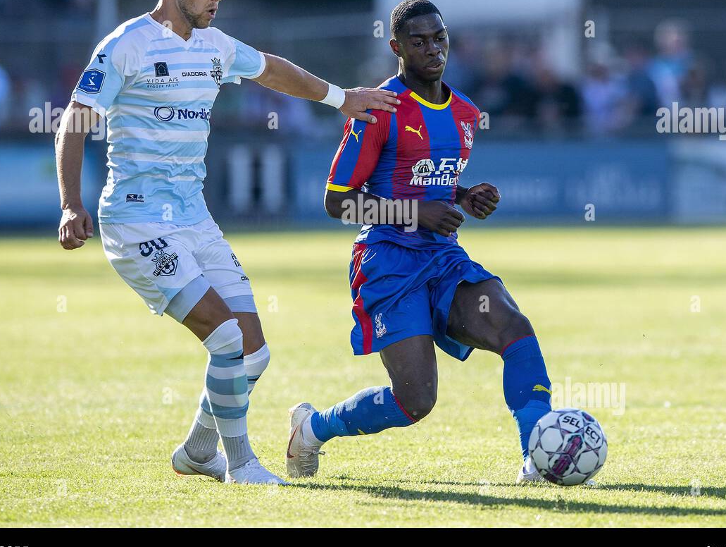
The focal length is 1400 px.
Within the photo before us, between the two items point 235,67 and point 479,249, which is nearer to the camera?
point 235,67

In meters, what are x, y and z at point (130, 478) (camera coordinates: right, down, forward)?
(-1.07, 0.95, 6.46)

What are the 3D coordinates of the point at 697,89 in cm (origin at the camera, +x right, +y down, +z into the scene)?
(596, -327, 2476)

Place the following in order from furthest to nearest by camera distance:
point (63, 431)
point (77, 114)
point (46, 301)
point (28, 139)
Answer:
point (28, 139)
point (46, 301)
point (63, 431)
point (77, 114)

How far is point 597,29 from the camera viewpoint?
26.8 metres

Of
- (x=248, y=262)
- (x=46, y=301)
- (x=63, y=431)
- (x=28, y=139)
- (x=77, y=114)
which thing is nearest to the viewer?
(x=77, y=114)

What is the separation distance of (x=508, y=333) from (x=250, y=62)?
1829 millimetres

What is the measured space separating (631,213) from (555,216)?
134 centimetres

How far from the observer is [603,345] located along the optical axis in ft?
36.5

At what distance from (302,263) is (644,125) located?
862 centimetres

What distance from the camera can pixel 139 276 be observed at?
21.0 feet

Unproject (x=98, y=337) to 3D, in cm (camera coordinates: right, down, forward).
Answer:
(-226, 55, 1196)

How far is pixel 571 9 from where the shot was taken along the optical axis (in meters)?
28.4

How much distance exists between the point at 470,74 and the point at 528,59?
154cm

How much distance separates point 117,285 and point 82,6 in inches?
531

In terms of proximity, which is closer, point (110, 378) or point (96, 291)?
point (110, 378)

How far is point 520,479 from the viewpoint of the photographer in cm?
633

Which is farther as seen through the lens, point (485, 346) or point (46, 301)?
point (46, 301)

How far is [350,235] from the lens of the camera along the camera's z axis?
22590mm

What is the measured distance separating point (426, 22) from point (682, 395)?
3.56m

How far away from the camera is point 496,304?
6.48 metres

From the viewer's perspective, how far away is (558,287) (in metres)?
15.3

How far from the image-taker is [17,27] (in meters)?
25.1
